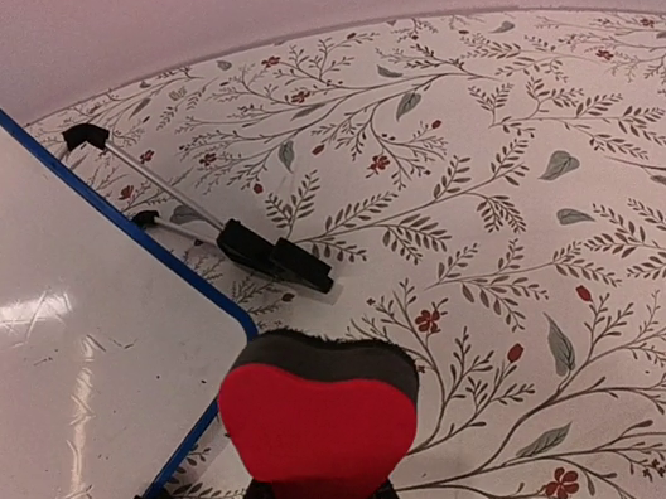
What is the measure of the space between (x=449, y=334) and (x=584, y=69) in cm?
24.2

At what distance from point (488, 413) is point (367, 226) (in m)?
0.13

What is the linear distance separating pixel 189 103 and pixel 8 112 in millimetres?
401

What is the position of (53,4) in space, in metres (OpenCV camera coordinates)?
(-0.320, -0.291, 0.371)

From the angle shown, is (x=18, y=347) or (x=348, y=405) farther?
(x=18, y=347)

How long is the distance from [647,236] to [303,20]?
0.37m

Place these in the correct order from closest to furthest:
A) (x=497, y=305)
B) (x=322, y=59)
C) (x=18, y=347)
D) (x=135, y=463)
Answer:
(x=18, y=347)
(x=135, y=463)
(x=497, y=305)
(x=322, y=59)

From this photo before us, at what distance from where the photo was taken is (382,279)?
9.18 inches

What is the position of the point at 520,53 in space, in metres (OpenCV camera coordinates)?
(0.153, -0.160, 0.304)

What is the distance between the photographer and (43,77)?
0.47 meters

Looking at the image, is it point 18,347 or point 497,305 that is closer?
point 18,347

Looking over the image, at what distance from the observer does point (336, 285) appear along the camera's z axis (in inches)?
9.39

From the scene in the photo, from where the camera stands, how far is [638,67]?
10.57 inches

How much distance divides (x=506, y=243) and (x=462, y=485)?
0.13m

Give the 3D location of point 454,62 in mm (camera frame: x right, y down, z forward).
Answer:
(98, -151, 315)

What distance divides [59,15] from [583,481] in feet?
2.05

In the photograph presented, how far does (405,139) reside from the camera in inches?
11.14

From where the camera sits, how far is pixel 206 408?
0.19 metres

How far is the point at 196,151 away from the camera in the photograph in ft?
1.10

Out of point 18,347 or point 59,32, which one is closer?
point 18,347

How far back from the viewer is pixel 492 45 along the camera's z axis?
31.7cm

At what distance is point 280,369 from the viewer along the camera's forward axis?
2.85 inches

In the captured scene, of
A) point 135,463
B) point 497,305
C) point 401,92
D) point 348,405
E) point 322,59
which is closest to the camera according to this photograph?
point 348,405
